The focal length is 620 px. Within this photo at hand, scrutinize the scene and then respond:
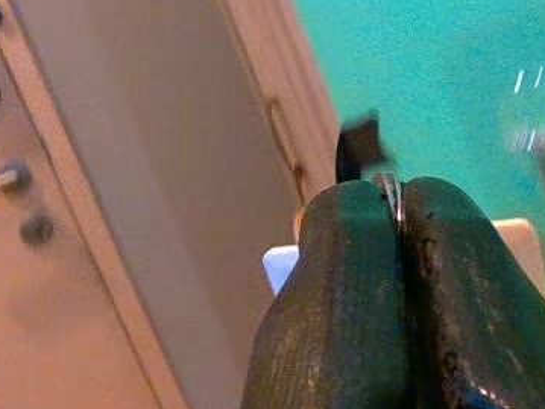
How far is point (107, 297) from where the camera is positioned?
1.026 metres

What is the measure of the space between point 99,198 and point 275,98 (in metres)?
0.371

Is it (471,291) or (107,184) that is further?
(107,184)

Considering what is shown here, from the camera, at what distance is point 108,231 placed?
1007mm

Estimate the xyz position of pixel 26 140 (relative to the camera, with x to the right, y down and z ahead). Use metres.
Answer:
(-0.363, -0.097, 0.959)

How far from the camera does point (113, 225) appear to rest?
100.7 centimetres

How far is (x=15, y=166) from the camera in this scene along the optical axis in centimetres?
96.3

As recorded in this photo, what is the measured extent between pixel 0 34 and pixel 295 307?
3.211 ft

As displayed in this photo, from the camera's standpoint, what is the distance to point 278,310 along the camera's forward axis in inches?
2.64

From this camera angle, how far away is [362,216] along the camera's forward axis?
77mm

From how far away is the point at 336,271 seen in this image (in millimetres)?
68

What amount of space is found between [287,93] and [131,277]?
1.465 feet

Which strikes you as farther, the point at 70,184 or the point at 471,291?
the point at 70,184

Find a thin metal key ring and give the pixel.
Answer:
[387,190]

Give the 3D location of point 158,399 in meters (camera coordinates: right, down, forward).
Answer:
(-0.181, 0.314, 1.072)

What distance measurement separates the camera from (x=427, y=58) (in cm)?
15.2
